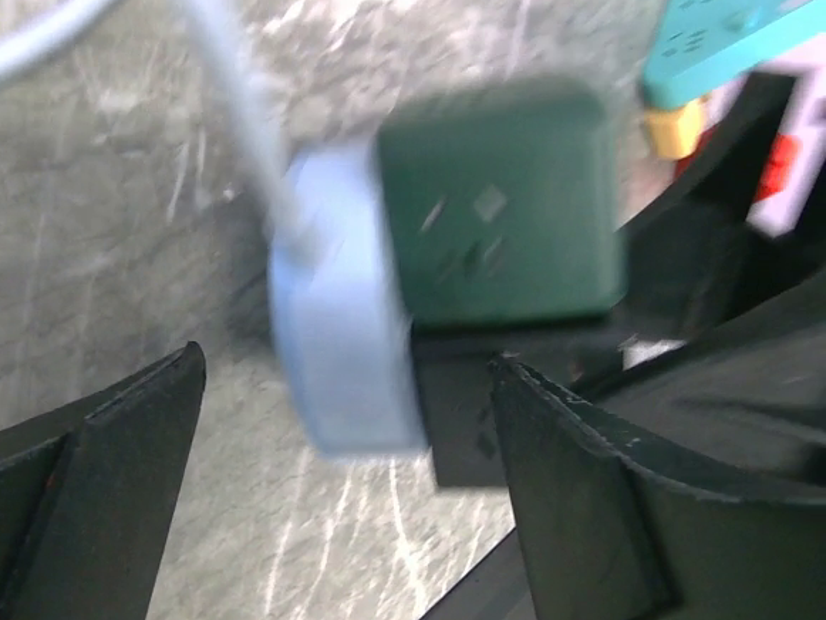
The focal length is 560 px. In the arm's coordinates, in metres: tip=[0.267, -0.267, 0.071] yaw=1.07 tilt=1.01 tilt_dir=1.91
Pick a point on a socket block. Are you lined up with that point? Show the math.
Socket block: at (499, 181)
Where the gripper would land if lowered straight down: (347, 364)
Error right in the picture ~ 0.018 m
Error up in the picture ~ 0.048 m
Picture right, in the arm's axes = (cos(yaw), sin(yaw)) = (cos(1.07), sin(1.07)) = (0.480, 0.877)
Picture up, in the arm's axes = (-sin(yaw), cos(yaw)) = (-0.877, 0.480)
Move = error right * picture right + error up * picture up = 0.018 * (0.480, 0.877) + 0.048 * (-0.877, 0.480) = (-0.033, 0.039) m
Target = tip + move = (0.267, -0.267) + (-0.033, 0.039) = (0.234, -0.228) m
Length of the move = sqrt((-0.033)**2 + 0.039**2) = 0.051 m
Lined up (within 0.02 m)? 0.051 >= 0.02, so no
